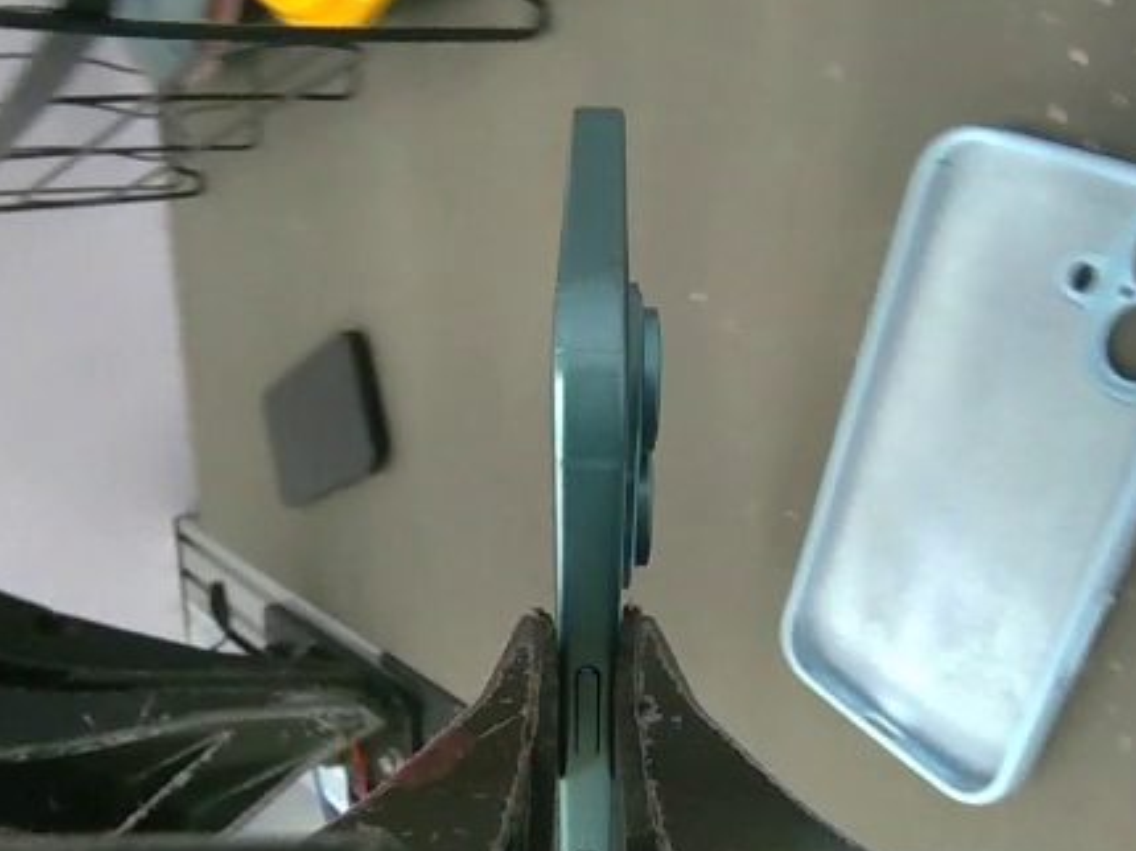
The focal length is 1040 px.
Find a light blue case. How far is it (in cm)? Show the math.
Pixel: (997, 471)
Edges: (867, 727), (1113, 162)
Span in pixels = sqrt((1113 - 867)^2 + (727 - 162)^2) = 616 px
Real span: about 15.3 cm
Depth = focal length * real span / span in pixels = 1040 * 15.3 / 616 = 25.8 cm
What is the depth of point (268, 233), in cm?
58.0
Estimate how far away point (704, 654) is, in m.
0.34
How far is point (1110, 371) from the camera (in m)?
0.22
